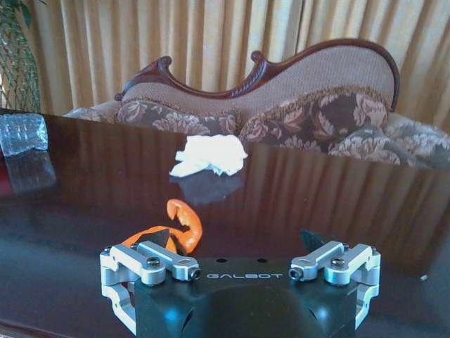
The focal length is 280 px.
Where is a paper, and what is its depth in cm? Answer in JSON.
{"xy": [209, 155], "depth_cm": 40.5}
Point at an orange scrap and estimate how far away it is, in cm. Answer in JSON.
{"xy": [193, 227], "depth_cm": 28.0}
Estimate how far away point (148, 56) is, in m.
2.22
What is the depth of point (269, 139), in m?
1.41
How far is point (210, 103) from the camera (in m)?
1.69
